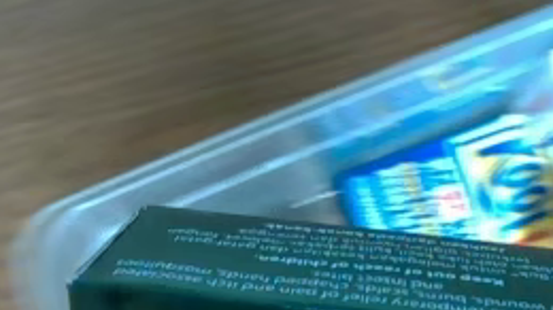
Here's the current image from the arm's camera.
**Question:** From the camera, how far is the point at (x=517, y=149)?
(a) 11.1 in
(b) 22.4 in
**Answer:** a

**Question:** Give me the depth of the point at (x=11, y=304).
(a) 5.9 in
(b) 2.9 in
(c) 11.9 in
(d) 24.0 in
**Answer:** c

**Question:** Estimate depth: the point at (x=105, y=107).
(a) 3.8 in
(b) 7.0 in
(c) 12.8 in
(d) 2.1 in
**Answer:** c

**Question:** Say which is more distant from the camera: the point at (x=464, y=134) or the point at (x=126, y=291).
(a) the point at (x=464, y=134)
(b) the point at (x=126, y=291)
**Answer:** a

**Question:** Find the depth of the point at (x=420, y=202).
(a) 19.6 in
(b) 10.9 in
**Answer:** b

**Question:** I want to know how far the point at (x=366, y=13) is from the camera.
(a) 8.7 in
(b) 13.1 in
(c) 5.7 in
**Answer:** b

